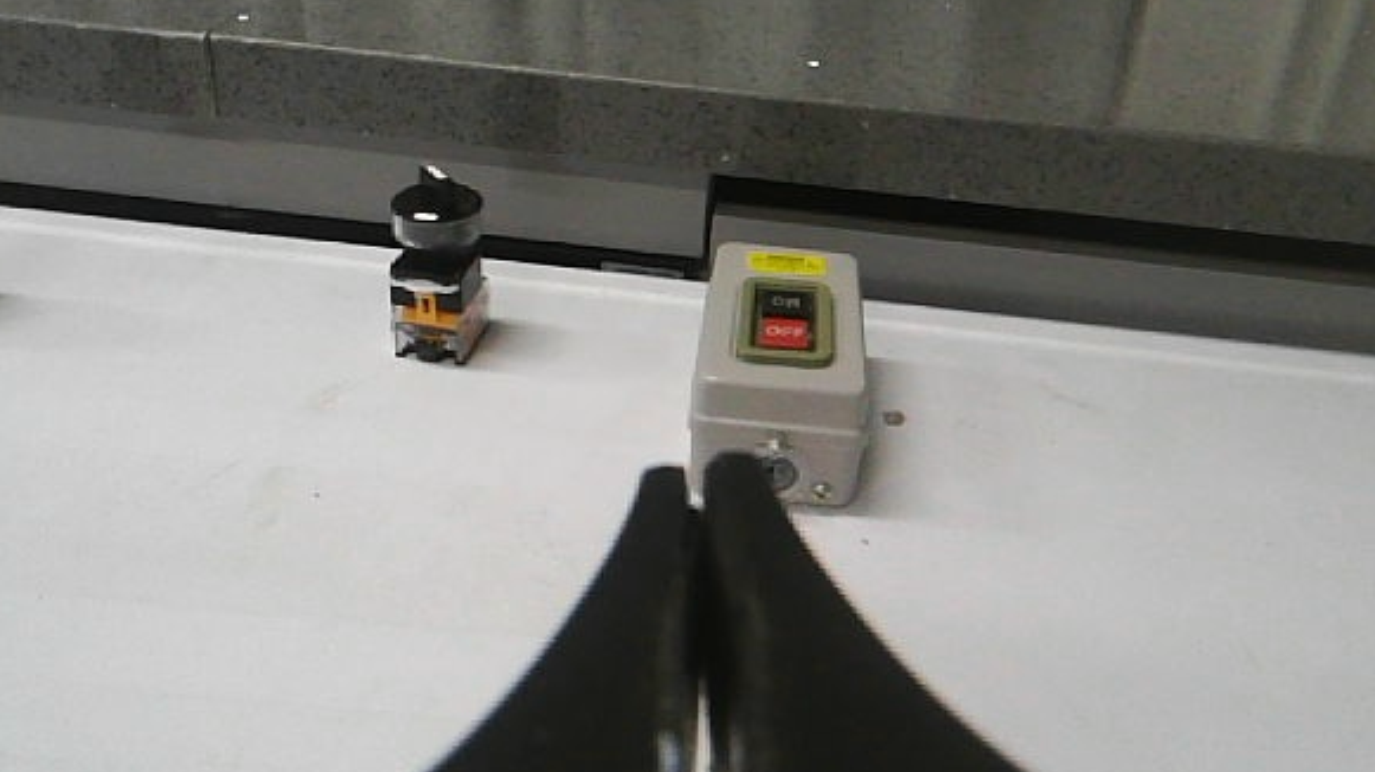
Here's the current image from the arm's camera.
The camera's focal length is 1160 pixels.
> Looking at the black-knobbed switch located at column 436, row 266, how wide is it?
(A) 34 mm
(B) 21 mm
A
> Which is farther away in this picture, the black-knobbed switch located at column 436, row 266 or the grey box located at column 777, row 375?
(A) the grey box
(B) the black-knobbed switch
B
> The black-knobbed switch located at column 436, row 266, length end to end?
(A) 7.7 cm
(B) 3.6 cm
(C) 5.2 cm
A
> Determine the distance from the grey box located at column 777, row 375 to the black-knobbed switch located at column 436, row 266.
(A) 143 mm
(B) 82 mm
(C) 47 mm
A
